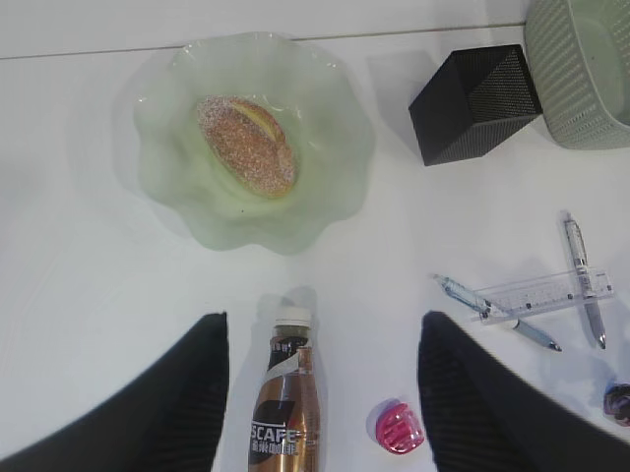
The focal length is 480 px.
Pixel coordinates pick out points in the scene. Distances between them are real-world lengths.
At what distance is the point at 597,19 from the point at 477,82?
245 mm

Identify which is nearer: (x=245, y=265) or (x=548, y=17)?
(x=245, y=265)

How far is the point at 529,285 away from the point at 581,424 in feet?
1.55

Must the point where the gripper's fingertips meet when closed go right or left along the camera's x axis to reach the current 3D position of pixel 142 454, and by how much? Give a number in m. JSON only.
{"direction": "left", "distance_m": 0.025}

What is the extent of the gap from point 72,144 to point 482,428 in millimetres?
470

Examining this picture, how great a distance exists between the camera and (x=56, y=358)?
415 mm

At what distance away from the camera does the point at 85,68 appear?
48.0cm

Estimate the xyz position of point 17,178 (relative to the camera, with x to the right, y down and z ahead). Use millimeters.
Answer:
(-272, -38, 445)

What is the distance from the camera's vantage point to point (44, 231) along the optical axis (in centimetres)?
43.8

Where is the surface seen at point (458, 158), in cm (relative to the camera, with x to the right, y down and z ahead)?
(15.4, -6.6, 52.3)

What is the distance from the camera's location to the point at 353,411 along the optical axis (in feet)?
1.48

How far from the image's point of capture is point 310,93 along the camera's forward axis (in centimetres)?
48.7

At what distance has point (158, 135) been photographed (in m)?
0.44

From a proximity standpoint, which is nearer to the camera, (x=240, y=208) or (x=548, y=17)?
(x=240, y=208)

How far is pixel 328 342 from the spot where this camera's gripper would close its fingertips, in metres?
0.35

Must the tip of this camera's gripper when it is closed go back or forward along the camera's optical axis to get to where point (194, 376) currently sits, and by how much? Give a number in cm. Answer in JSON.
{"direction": "back", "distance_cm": 3.2}

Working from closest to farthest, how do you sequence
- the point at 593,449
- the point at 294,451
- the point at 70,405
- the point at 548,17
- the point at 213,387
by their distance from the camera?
the point at 593,449, the point at 213,387, the point at 294,451, the point at 70,405, the point at 548,17

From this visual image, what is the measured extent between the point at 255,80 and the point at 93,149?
17.0 centimetres

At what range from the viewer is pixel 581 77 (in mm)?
485

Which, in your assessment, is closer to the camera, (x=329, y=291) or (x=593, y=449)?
(x=593, y=449)

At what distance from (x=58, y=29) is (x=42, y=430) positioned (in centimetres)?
37.3

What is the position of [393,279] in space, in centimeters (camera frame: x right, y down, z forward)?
(7.8, 6.0, 48.6)

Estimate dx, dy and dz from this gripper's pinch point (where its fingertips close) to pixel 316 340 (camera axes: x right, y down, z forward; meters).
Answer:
(-0.002, 0.082, 0.338)

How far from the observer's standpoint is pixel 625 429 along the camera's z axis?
0.49 m

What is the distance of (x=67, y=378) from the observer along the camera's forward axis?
0.41 m

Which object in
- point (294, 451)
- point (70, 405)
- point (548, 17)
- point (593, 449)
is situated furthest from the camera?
point (548, 17)

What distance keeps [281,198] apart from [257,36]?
0.508ft
